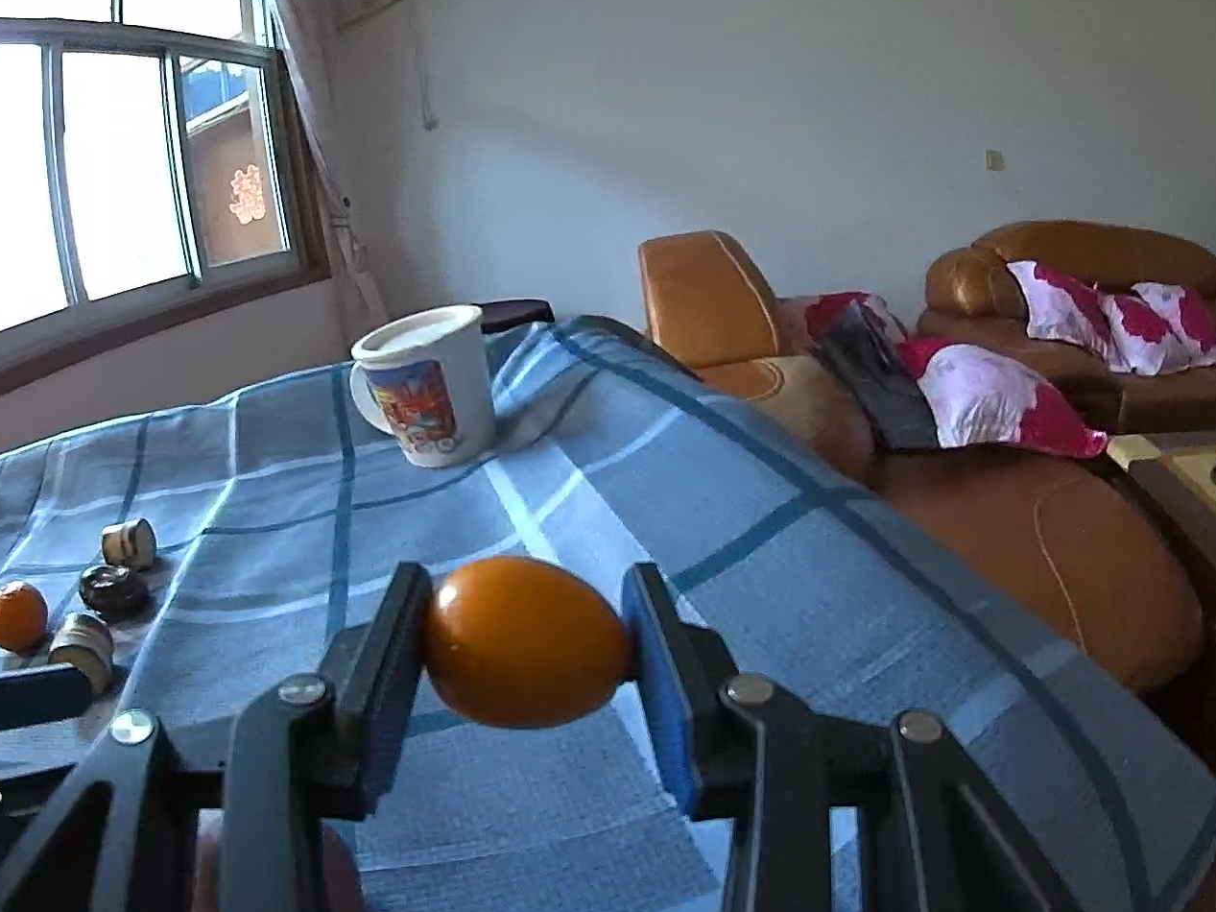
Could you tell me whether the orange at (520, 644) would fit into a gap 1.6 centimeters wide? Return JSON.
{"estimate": false}
